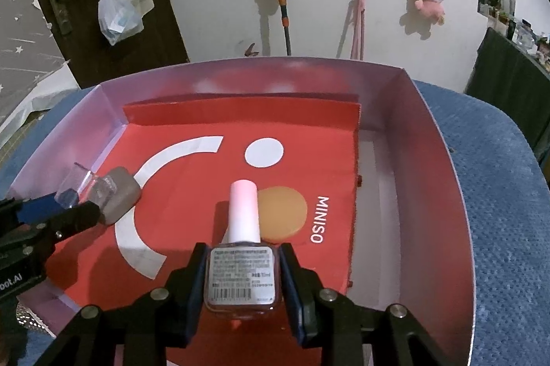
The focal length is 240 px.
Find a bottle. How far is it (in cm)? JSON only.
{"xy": [242, 280], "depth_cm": 9.8}
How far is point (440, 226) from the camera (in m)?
0.08
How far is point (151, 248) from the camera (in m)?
0.16
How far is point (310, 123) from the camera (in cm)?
19.7
